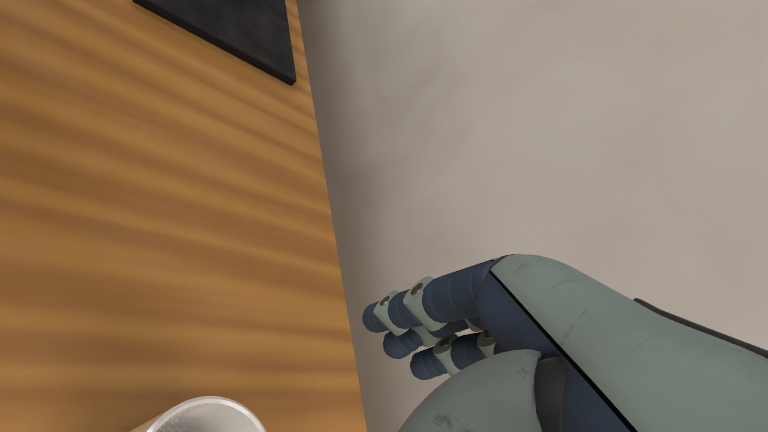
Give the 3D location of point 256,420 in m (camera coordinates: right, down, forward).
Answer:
(-0.081, 0.131, 0.290)

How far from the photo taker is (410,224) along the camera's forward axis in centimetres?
92.6

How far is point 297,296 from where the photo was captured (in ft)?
1.590

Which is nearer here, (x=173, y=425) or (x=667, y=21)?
(x=173, y=425)

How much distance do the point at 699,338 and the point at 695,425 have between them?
0.056 feet

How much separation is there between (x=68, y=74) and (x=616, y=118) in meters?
0.700

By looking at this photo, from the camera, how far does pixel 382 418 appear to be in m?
0.859

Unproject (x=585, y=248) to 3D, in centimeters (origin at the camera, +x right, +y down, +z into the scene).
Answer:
(30.1, 4.9, 67.8)

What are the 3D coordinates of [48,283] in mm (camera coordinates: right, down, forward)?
(-238, 48, 322)

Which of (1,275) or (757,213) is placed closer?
(1,275)

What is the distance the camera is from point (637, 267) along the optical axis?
0.625 m

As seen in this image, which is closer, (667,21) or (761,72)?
(761,72)

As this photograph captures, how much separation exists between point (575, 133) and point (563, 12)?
9.28 inches

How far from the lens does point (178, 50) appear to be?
0.527 meters

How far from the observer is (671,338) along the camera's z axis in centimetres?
6.6

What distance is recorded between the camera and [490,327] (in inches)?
3.98

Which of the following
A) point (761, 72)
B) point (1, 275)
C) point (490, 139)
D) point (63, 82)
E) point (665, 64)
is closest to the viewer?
point (1, 275)

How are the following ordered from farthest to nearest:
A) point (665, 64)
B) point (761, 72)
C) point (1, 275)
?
point (665, 64) → point (761, 72) → point (1, 275)

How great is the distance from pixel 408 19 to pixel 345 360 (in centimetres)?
86.8

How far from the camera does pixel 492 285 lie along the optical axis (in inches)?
4.29

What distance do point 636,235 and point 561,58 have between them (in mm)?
336

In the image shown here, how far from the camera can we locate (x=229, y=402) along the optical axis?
28.3 centimetres

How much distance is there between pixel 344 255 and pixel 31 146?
72.3 cm
